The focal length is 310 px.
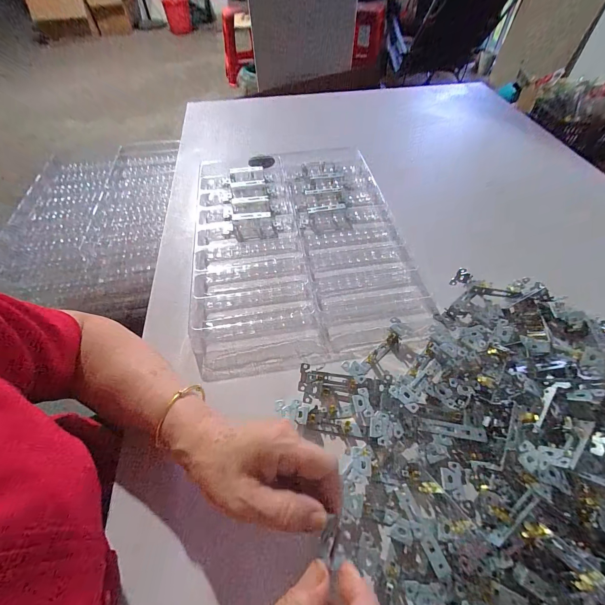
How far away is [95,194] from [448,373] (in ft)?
2.872

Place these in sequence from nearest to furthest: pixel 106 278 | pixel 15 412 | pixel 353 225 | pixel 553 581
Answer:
pixel 15 412 < pixel 553 581 < pixel 353 225 < pixel 106 278

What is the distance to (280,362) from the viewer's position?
1.321 ft

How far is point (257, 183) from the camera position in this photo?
0.630 meters

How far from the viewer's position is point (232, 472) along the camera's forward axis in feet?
0.752

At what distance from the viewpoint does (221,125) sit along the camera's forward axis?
1293 millimetres

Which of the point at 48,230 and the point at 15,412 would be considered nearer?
the point at 15,412

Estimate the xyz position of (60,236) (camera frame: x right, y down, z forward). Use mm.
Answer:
(-528, -144, 671)

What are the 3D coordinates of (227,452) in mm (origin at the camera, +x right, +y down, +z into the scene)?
(-59, 117, 240)

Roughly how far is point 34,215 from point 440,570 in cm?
95.1

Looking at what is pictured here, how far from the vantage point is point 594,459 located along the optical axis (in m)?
0.276

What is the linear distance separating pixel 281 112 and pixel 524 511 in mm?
1221

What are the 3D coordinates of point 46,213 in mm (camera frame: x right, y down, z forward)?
(-590, -206, 708)

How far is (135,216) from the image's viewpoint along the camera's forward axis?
718 mm

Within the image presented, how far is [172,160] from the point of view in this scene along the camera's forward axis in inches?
33.13

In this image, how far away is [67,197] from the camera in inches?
30.01

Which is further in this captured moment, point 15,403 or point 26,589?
point 15,403

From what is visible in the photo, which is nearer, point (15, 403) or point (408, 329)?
point (15, 403)

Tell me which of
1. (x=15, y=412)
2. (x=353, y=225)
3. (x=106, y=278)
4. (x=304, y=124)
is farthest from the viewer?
(x=304, y=124)

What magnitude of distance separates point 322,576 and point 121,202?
827mm

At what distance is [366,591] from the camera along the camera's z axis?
0.184 meters

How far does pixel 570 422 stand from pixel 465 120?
2.722 feet

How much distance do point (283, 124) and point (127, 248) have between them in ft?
2.662
